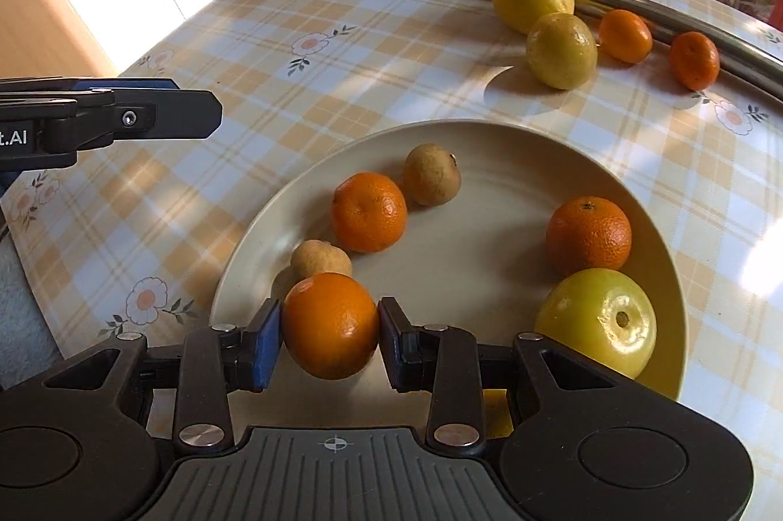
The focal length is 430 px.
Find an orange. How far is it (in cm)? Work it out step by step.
Position in the image: (328, 315)
Endpoints: (329, 272), (329, 379)
Size in the image = 379 - 272 = 107 px
Actual size ≈ 3.4 cm
Depth = focal length * actual size / size in the image = 430 * 3.4 / 107 = 13.7 cm
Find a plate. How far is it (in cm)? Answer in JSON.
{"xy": [467, 263], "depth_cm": 18.7}
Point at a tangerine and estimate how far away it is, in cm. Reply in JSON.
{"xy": [589, 232], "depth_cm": 14.5}
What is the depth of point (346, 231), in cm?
18.8
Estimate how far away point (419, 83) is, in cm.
27.0
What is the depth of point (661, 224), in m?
0.170
